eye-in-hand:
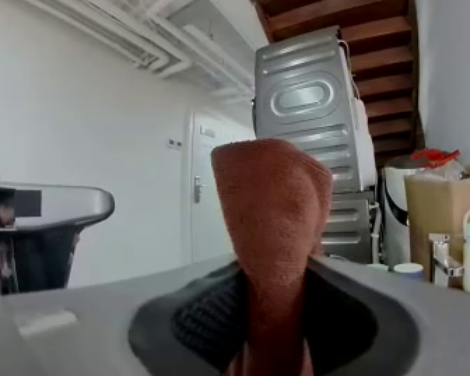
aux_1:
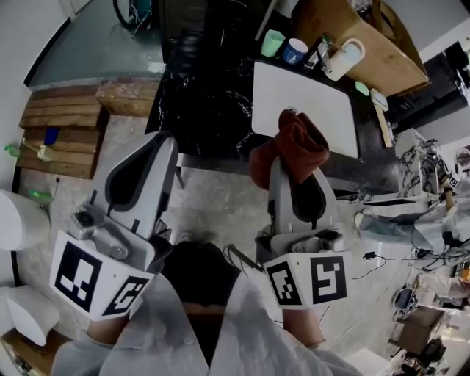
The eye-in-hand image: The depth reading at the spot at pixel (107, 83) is 1.8 m.
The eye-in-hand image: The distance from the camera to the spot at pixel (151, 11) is 1.3 m.
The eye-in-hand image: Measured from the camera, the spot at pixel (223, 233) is 3.2 m away.
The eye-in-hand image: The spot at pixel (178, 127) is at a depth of 2.5 m.
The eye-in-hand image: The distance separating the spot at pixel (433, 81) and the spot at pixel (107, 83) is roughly 3.1 m.
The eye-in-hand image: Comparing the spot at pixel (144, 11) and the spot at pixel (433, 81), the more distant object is the spot at pixel (144, 11).
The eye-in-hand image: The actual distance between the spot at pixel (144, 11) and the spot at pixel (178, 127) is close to 1.3 m.
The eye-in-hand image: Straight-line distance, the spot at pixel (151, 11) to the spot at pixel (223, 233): 2.8 m.
